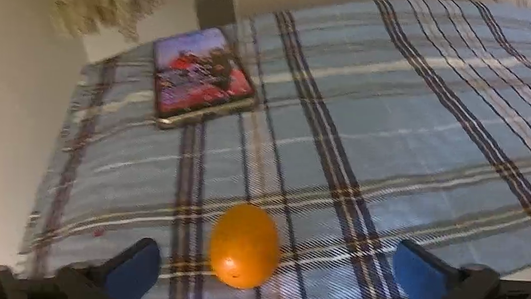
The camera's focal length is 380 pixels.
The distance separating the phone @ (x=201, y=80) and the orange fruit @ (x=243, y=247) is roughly 18.8 centimeters.
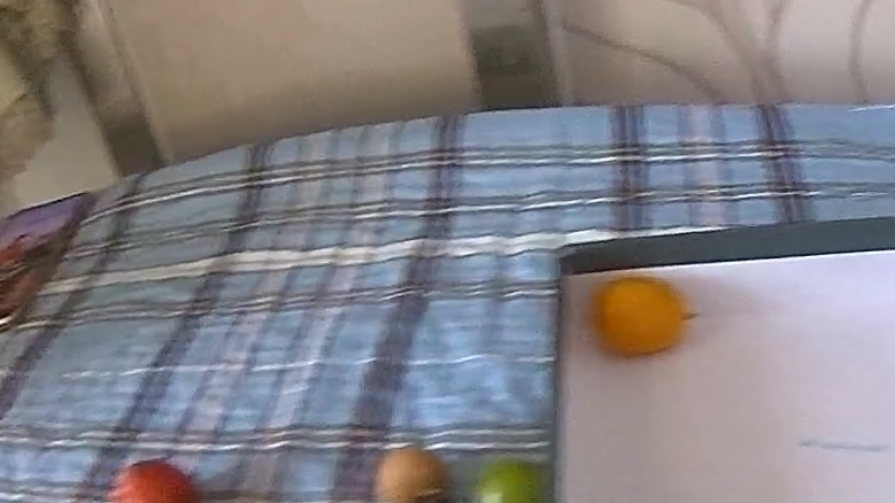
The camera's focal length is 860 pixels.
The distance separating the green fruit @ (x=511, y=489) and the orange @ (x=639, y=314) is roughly 9.4 centimeters.
